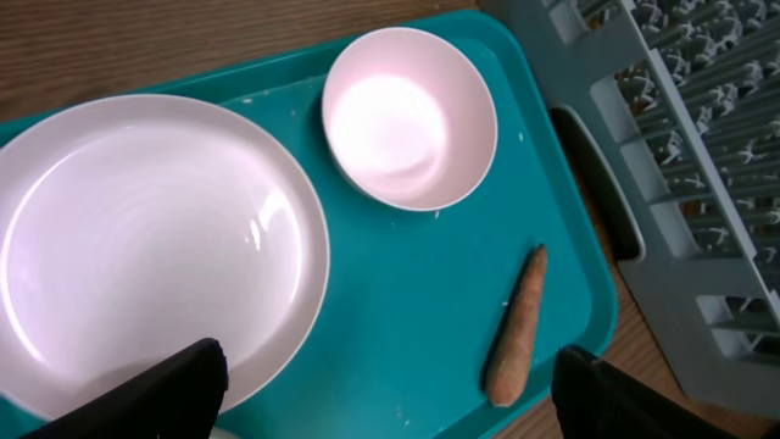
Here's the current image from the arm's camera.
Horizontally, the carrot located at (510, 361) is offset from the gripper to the right.
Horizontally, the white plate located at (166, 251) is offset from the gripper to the left.
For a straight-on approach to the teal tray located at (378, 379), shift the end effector 8 millimetres left and 149 millimetres down.
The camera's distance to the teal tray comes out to 276 millimetres.
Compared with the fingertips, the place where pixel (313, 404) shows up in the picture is lower.
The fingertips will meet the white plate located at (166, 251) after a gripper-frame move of 134 millimetres left, 48 millimetres down and 133 millimetres forward.
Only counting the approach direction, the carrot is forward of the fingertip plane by 142 millimetres.
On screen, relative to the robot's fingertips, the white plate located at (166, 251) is higher.
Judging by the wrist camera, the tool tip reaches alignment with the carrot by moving down.
